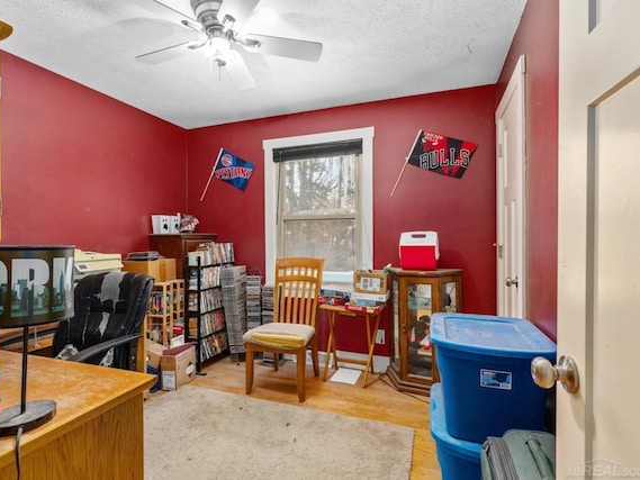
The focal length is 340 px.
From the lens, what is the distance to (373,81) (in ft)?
9.16

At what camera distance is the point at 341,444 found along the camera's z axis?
2.00 meters

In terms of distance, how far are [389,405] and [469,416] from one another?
1.29 metres

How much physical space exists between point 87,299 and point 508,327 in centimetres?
230

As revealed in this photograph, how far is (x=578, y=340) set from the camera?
2.23 ft

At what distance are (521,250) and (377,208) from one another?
1455mm

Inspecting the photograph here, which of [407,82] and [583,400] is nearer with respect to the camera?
[583,400]

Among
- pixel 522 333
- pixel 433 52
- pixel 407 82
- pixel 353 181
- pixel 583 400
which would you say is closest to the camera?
pixel 583 400

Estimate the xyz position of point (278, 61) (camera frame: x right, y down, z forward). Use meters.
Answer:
(-0.31, -1.32, 2.48)

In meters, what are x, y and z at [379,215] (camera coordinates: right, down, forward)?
(0.56, -0.23, 3.19)

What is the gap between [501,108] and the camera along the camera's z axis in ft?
8.28

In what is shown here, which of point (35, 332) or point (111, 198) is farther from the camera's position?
point (111, 198)

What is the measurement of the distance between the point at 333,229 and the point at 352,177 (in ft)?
1.82

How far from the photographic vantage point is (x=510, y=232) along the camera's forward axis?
2.28 meters

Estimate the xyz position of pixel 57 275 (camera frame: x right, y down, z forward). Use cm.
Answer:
(-62, 9, 79)

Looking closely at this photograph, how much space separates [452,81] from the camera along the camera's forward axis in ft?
9.18

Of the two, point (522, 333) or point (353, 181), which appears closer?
point (522, 333)

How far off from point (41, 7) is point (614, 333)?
2.81 metres

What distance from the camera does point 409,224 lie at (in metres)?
3.08

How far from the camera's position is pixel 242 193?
3689 millimetres

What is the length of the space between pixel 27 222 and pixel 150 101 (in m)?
1.48

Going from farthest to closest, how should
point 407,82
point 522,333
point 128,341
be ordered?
point 407,82 → point 128,341 → point 522,333

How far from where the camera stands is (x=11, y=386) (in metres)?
1.11
